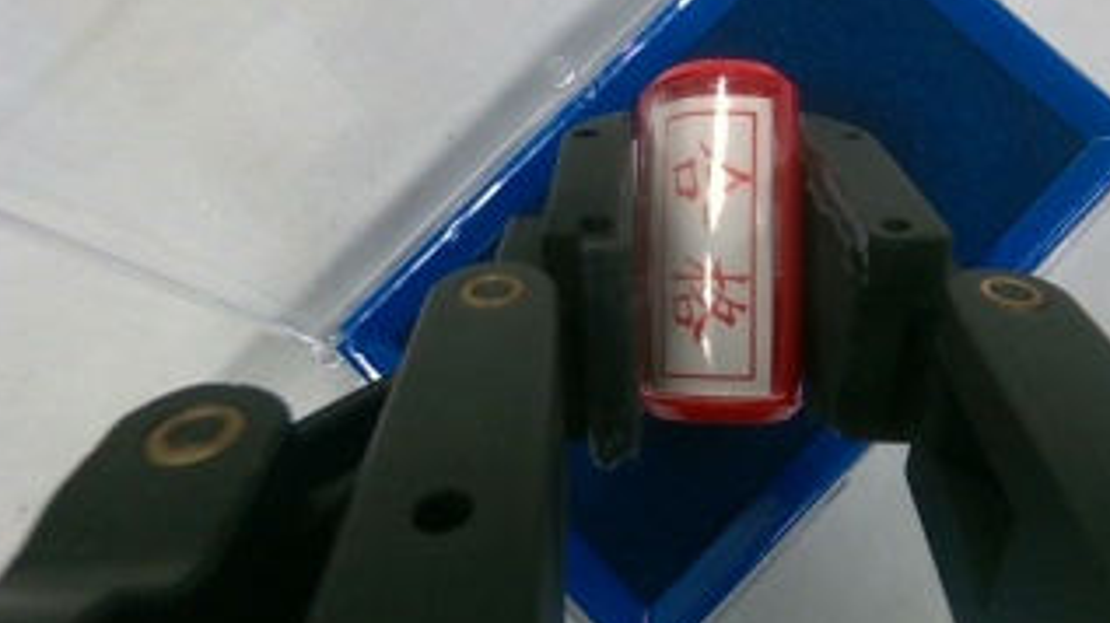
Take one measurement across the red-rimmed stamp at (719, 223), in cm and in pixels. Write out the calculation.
Actual span ~ 4.8 cm
Opposite edges: (719, 61), (719, 421)
Span in pixels = 421 - 61 = 360 px
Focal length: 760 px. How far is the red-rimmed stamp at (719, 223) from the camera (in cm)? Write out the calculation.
Distance from the camera = focal length * actual span / span in pixels = 760 * 4.8 / 360 = 10.1 cm
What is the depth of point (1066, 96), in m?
0.139
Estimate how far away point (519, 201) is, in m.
0.141
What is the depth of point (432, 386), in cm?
6.6
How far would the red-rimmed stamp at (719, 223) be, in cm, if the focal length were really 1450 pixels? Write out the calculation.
Distance from the camera = focal length * actual span / span in pixels = 1450 * 4.8 / 360 = 19.3 cm
